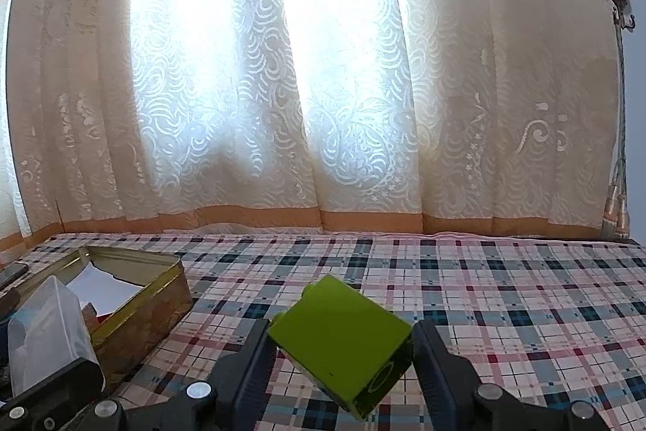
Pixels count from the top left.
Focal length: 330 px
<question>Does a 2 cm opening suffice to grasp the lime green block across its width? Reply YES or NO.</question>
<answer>NO</answer>
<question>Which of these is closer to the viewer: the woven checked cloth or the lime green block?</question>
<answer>The lime green block</answer>
